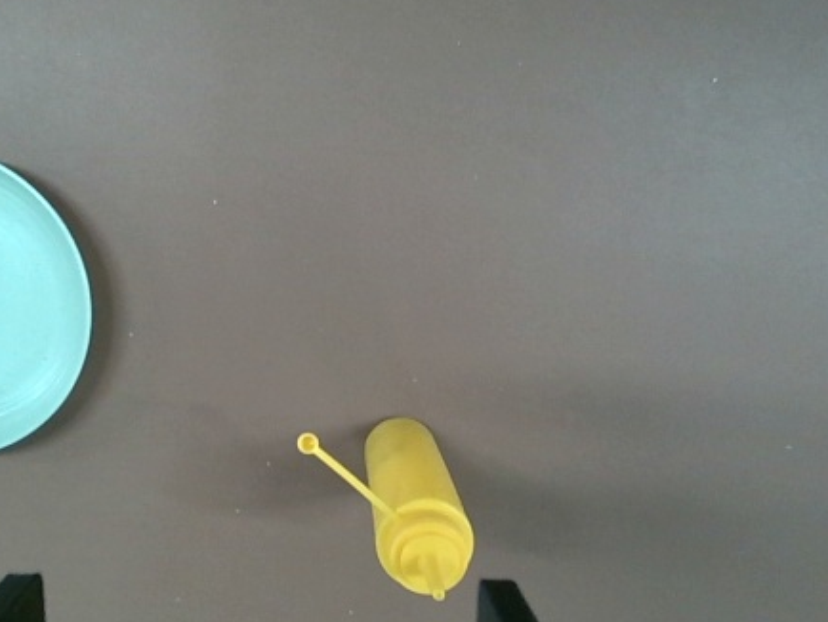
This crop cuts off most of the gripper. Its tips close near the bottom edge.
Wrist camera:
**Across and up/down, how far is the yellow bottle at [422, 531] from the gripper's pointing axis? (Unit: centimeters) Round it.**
It's 6 cm right and 6 cm down.

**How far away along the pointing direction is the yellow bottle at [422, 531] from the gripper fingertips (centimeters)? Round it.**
I'd say 17 cm.

